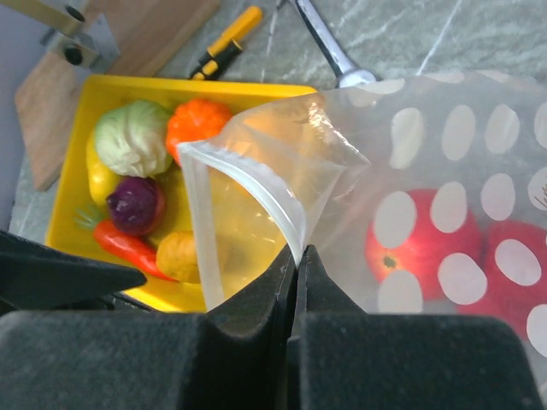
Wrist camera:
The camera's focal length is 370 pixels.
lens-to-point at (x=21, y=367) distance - 0.03 m
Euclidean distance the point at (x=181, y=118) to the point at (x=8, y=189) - 0.54 m
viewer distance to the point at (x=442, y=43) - 0.33 m
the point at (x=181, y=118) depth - 0.41 m
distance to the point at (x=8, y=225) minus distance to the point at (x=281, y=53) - 0.34 m
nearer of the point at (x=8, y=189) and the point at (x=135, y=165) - the point at (x=135, y=165)
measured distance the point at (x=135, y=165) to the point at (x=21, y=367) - 0.43 m
